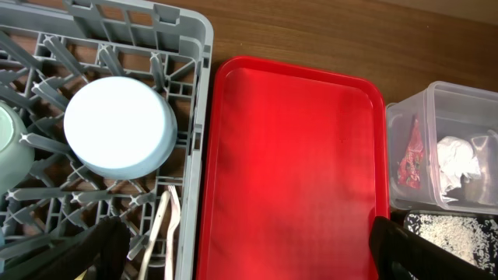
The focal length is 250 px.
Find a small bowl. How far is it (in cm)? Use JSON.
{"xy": [120, 120], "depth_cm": 25.4}
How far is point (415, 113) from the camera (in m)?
0.377
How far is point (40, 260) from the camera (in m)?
0.062
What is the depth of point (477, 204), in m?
0.423
